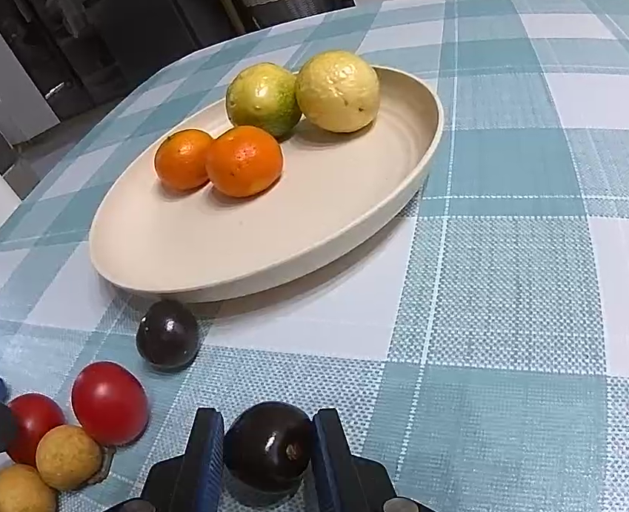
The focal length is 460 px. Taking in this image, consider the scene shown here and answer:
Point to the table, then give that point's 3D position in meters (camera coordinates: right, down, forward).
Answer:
[615, 261], at (0.113, -0.002, 0.144)

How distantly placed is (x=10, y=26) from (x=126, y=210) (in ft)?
9.360

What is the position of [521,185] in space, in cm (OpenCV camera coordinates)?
(9.3, -3.4, 18.9)

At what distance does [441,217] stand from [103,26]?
2.296 meters

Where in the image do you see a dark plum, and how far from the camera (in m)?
(168, 335), 0.162 m

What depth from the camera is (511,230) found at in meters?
0.172

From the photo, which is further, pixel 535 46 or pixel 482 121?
pixel 535 46

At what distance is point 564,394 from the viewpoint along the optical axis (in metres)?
0.118

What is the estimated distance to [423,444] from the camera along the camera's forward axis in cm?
12.2

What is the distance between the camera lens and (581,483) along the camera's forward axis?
0.097m

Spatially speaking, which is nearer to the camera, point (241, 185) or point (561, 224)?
point (561, 224)

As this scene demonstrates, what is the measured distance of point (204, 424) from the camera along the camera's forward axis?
0.105 meters

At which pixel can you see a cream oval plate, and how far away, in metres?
[170,254], 0.229 metres

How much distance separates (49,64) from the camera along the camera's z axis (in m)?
2.265

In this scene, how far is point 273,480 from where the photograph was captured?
10.8cm

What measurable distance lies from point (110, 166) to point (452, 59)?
302mm

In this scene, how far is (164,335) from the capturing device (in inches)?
6.37

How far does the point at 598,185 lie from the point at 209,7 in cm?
209.5

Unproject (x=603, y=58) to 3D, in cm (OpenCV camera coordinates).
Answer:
(20.9, -14.7, 25.6)

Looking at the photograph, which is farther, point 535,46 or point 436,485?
point 535,46
